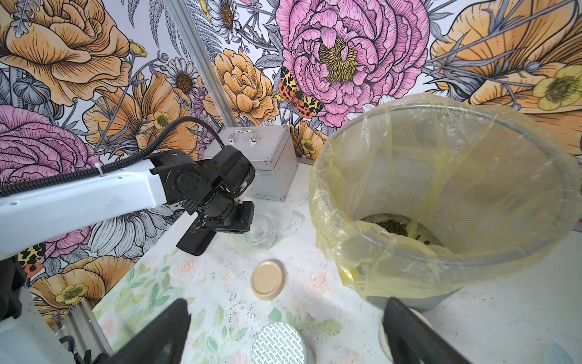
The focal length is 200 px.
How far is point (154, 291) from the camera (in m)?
0.548
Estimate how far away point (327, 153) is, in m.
0.316
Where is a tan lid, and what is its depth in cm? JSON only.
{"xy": [267, 277], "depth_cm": 48.5}
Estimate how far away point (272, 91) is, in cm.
64.5
